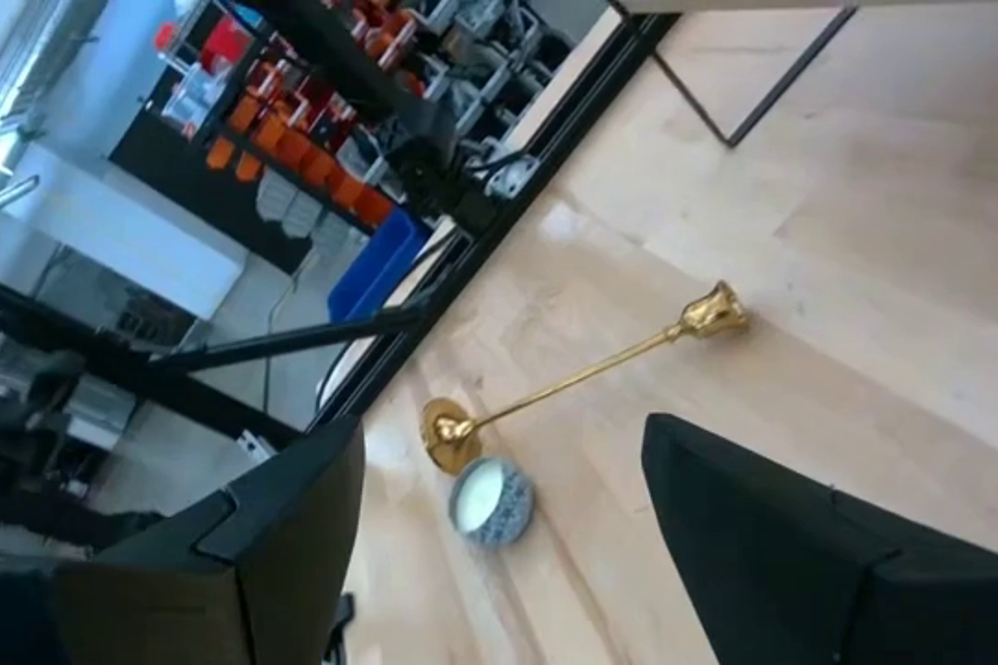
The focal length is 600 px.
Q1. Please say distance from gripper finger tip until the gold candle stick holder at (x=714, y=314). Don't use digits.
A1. twenty-nine centimetres

